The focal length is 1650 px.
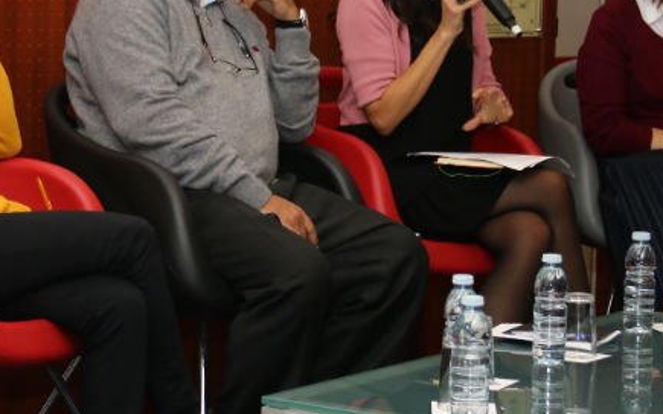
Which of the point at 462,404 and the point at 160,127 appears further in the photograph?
the point at 160,127

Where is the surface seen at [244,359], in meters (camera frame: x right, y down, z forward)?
(-0.18, 0.32, 3.47)

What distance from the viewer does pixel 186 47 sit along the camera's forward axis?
3.69 meters

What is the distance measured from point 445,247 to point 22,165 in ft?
3.70

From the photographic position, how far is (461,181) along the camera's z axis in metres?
4.08

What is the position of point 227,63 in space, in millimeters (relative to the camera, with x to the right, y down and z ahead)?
(-241, -334, 3811)

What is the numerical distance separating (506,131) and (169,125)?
1.24 meters

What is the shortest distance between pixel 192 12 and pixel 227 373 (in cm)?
86

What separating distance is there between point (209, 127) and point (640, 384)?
122 cm

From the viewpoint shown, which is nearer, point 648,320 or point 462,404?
point 462,404

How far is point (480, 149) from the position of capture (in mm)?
4545

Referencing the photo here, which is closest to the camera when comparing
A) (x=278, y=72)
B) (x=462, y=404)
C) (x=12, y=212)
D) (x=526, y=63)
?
(x=462, y=404)

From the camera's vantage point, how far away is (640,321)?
3.45 metres

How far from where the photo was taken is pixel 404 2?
4220 millimetres

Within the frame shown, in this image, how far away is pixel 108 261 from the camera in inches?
123

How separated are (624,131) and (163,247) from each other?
4.92 ft

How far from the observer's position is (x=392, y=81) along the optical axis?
13.7 ft

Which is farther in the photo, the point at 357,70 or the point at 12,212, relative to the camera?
the point at 357,70

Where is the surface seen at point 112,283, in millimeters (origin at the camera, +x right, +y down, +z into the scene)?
(-415, 146, 3102)

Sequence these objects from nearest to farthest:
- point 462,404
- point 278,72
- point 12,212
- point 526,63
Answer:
point 462,404 < point 12,212 < point 278,72 < point 526,63

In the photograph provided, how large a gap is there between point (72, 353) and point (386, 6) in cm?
149

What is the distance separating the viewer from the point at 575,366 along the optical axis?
10.0 ft

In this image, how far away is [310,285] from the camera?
348 cm
